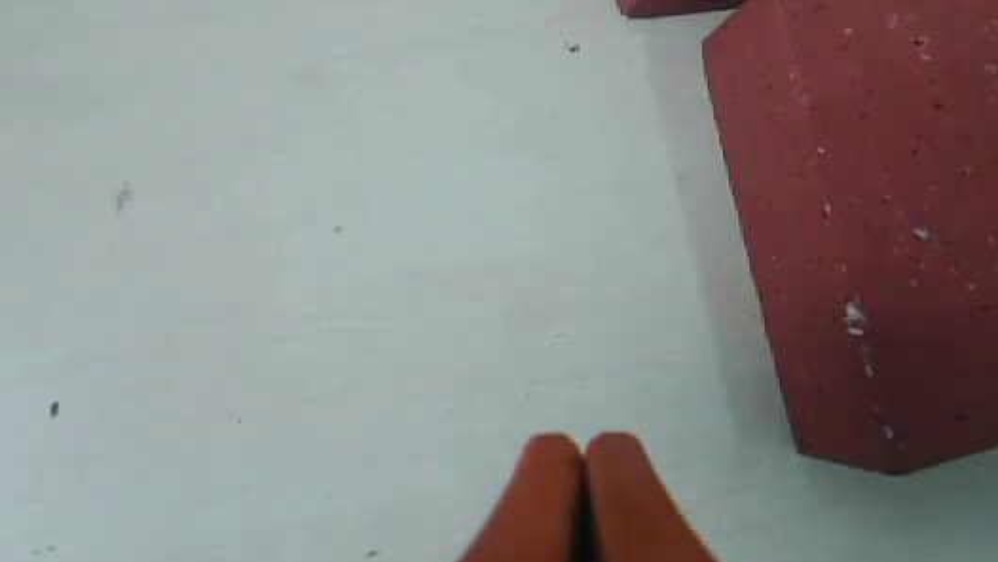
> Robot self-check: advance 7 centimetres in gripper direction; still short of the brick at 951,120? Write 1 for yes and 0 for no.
1
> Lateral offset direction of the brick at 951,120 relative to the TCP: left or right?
right
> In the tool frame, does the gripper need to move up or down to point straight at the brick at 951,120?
up
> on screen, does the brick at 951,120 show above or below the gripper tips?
above
